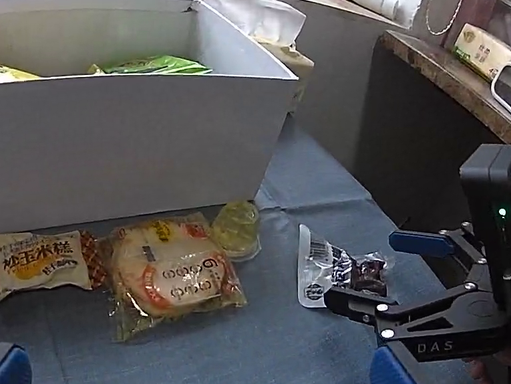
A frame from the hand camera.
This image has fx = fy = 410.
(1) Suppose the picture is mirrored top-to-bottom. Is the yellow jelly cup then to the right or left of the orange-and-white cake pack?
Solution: right
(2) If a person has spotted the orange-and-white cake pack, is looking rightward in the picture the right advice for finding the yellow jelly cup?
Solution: yes
